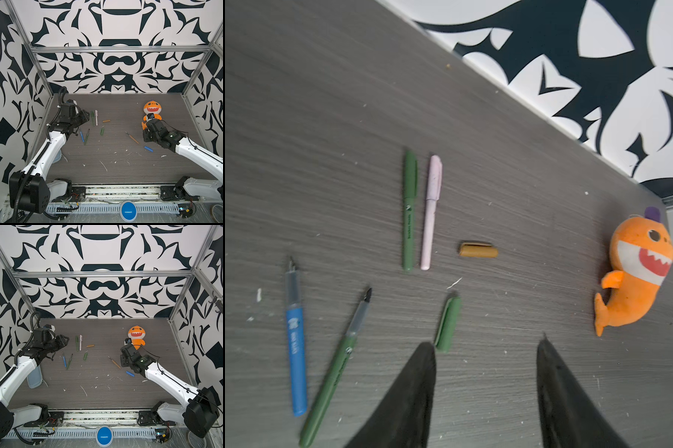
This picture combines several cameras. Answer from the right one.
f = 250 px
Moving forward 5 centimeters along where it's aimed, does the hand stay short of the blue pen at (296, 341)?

Yes

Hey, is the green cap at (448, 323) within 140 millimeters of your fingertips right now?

No

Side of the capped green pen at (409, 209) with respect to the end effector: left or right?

From what I can see, left.

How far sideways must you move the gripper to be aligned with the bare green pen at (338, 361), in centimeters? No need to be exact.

Approximately 13 centimeters left.

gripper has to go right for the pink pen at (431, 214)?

No

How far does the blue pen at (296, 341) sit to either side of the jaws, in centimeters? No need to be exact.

Something like 16 centimeters left.

